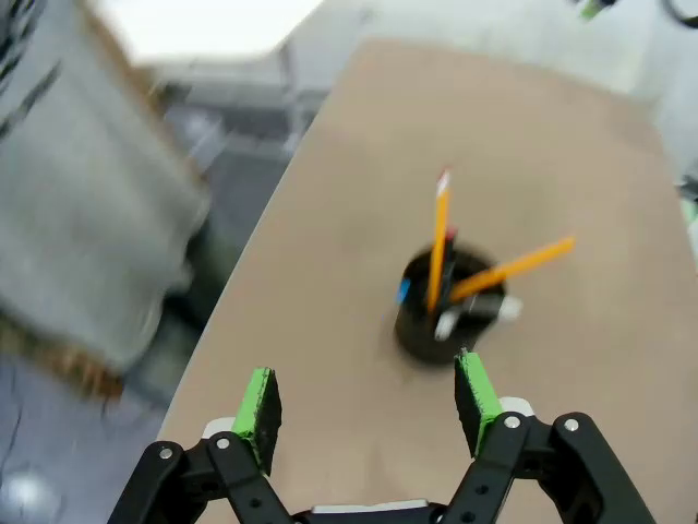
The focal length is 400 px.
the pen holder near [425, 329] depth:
28.9 centimeters
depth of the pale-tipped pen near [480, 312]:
28.2 centimeters
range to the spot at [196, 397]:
35.0 centimeters
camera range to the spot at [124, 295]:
47.6 centimeters
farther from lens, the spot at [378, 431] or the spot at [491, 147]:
the spot at [491, 147]
